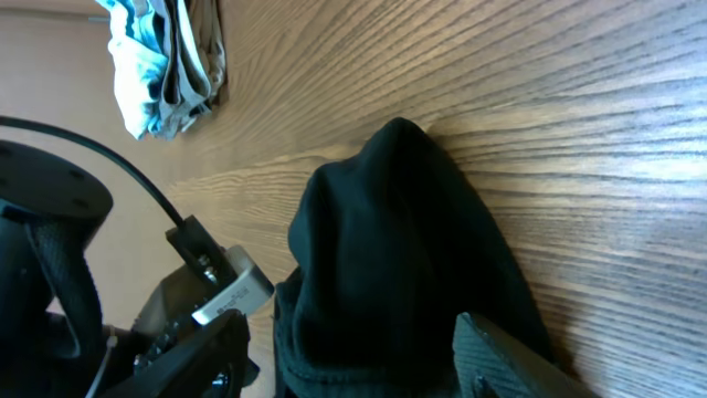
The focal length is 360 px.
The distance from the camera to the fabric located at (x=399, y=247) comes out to 18.6 centimetres.
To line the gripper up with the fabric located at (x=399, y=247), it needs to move 2.5 centimetres right.
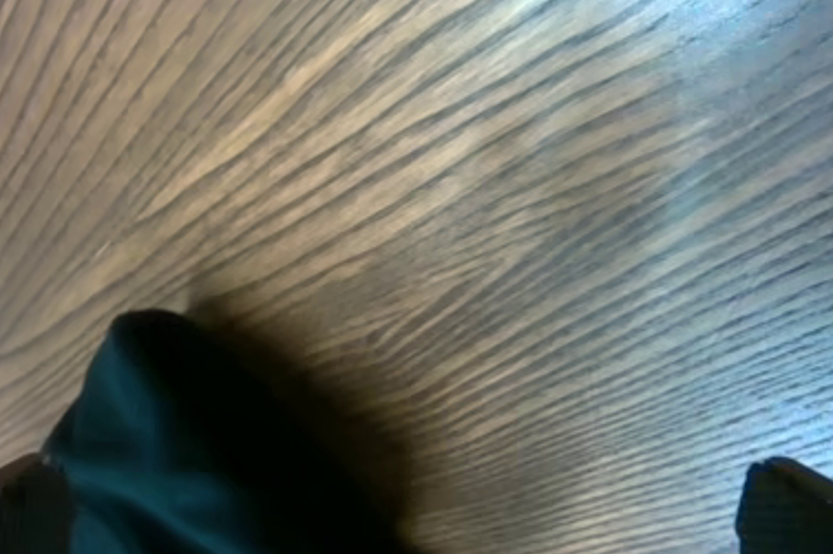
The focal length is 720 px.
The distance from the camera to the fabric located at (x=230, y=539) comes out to 19.0 centimetres.
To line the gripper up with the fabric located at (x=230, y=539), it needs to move 4.7 centimetres left.
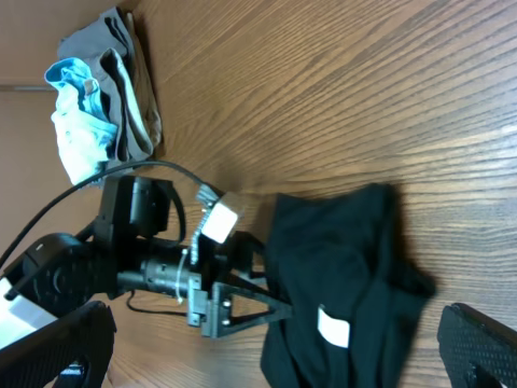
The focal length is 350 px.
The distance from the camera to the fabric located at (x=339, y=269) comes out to 34.0 centimetres.
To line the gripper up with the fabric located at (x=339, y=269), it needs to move 6.1 centimetres right.
